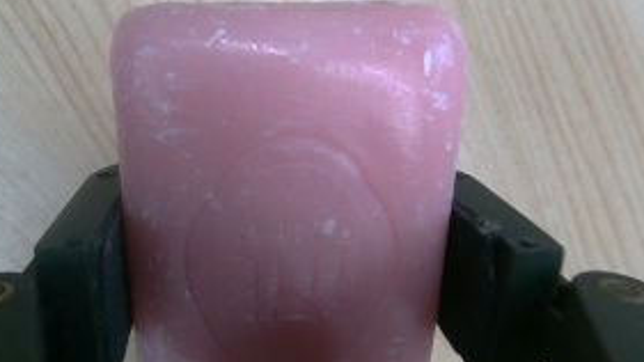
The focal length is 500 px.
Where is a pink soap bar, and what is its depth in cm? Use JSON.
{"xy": [287, 101], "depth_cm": 6.5}
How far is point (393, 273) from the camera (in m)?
0.07
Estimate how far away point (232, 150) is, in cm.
6.7
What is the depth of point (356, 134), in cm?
6.7
